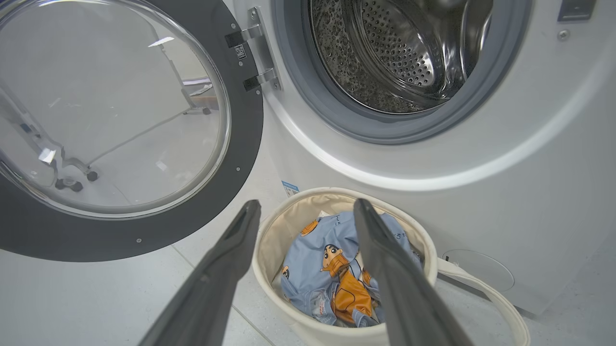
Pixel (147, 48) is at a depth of 304 millimetres.
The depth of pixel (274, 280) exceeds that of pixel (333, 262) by 66 millimetres.
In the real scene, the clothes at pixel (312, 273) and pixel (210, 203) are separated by 223 millimetres, point to point.
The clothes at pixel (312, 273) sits 375 millimetres from the camera.
